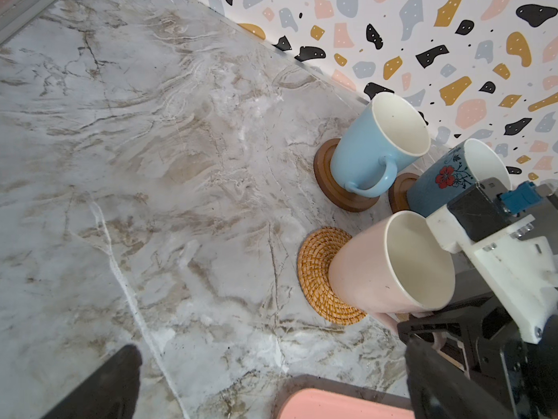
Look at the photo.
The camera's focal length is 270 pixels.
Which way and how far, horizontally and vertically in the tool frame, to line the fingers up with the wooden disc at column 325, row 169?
7.4 cm right, 4.2 cm down
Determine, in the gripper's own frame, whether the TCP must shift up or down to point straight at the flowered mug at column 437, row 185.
down
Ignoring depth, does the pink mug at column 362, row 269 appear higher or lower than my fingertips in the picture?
higher
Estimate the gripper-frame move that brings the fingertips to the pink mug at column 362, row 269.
8.0 cm right, 6.9 cm down, 12.6 cm forward
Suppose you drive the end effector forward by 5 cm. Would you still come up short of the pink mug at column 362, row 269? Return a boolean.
true
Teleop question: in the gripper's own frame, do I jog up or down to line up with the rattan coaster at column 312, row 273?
down
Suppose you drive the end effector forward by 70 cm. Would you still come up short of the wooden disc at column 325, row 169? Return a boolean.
false
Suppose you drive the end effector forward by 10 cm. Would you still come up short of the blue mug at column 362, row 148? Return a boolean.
true
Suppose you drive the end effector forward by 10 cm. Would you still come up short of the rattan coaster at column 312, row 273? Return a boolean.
true
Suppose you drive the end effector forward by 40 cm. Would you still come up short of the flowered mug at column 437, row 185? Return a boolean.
false
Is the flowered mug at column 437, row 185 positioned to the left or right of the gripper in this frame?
right
